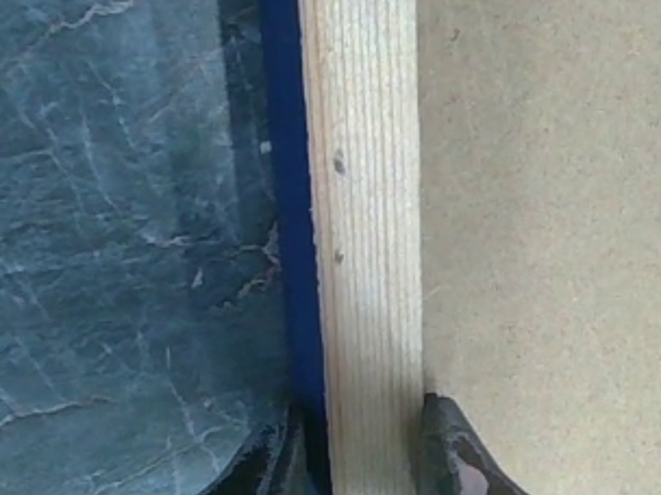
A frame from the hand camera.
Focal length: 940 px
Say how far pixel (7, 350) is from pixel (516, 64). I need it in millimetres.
roughly 82 millimetres
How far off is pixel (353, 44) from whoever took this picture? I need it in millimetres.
roughly 120 millimetres
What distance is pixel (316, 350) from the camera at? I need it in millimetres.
roughly 134 millimetres
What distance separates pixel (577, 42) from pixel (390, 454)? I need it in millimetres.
roughly 67 millimetres
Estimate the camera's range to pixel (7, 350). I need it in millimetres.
roughly 131 millimetres
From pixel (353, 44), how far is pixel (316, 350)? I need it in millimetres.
roughly 43 millimetres
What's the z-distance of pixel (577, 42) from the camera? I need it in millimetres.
roughly 137 millimetres
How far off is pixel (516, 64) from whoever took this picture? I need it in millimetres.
roughly 135 millimetres
